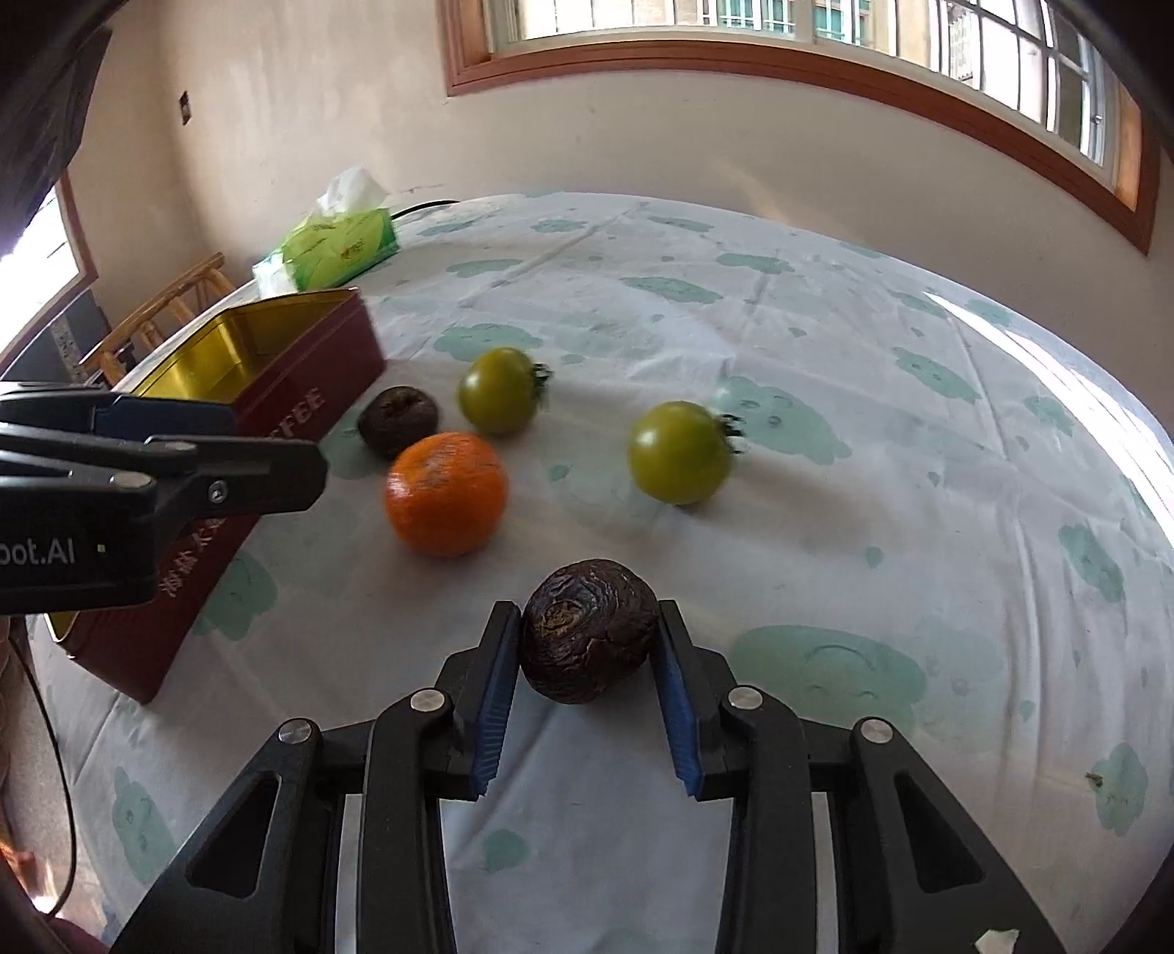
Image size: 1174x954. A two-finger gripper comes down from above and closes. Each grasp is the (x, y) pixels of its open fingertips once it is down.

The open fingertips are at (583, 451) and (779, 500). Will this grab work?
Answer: Yes

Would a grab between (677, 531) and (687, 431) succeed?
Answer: Yes

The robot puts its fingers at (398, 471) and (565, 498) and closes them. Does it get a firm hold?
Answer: Yes

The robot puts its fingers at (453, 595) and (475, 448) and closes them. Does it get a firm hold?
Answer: Yes

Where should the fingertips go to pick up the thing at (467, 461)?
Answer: [[373, 552], [537, 478]]

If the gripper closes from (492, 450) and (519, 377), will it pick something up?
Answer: Yes

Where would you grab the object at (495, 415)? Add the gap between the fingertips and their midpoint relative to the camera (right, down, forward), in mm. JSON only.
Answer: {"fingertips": [[451, 414], [561, 413]], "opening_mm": 49, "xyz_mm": [-34, -36, 188]}

